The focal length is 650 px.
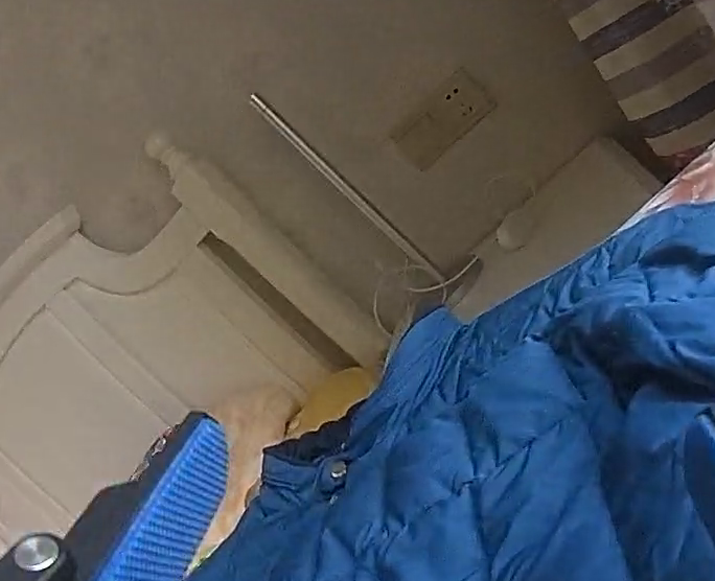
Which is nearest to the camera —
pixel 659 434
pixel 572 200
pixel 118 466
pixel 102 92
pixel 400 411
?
pixel 659 434

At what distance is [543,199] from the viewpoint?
967 mm

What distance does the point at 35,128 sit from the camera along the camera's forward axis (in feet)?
3.774

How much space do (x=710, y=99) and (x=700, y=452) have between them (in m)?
0.678

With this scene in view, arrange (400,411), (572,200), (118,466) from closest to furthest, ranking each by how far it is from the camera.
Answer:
(400,411) → (572,200) → (118,466)

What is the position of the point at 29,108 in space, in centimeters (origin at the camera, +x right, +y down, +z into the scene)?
(-66.6, -34.4, 113.7)

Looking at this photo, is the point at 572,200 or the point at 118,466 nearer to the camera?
the point at 572,200

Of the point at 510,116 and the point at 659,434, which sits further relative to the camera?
the point at 510,116

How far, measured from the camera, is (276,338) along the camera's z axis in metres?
1.207

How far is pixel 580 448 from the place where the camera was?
0.202 m

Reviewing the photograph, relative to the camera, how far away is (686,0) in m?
0.580

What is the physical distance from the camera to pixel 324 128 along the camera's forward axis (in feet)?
3.476

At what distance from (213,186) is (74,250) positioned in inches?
14.01

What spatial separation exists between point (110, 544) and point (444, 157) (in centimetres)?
101.5

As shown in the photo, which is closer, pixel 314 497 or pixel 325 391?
pixel 314 497

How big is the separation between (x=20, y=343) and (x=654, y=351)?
1.443 m

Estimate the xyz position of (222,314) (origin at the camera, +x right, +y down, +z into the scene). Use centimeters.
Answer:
(-25.7, 4.6, 120.9)

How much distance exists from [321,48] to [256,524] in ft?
2.640

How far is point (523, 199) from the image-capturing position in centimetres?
105.1

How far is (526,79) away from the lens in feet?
3.198

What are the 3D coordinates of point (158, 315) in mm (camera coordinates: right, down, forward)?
(-394, 51, 1236)

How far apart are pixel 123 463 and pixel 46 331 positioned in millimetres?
349

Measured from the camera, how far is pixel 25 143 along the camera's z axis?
116.8 centimetres
